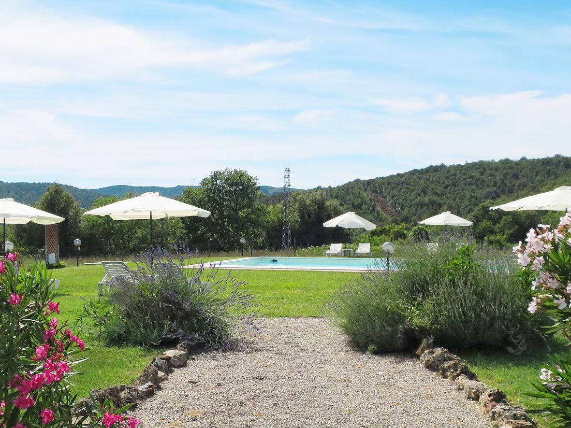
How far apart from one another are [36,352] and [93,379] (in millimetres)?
3116

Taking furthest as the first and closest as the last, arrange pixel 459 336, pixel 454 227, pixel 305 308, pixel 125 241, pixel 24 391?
pixel 125 241, pixel 305 308, pixel 454 227, pixel 459 336, pixel 24 391

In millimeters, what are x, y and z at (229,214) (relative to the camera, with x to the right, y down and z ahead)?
(-4030, 83, 43825)

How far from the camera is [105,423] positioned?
247cm

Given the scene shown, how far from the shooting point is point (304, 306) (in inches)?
414

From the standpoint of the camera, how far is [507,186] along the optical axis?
49.0m

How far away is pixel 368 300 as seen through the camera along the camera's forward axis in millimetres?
6898

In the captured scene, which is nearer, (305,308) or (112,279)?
(112,279)

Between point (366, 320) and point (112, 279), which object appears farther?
point (112, 279)

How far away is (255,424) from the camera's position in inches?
165

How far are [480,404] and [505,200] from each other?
3788 cm

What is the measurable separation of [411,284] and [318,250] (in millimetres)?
22039

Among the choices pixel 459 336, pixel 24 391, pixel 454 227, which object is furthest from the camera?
pixel 454 227

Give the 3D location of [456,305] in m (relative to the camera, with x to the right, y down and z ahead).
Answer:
(1.87, 1.00, 6.42)

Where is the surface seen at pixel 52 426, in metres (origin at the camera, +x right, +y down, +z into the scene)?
(-0.93, 0.85, 2.35)

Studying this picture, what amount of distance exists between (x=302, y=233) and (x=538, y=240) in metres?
41.7

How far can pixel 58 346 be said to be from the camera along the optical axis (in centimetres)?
255

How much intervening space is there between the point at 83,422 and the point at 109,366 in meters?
2.75

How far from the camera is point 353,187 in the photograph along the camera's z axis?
5986cm

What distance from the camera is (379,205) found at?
54.7 m

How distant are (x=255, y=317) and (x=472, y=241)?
3.20 metres

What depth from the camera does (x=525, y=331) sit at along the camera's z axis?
6.61 metres

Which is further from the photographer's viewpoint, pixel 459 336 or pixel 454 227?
pixel 454 227
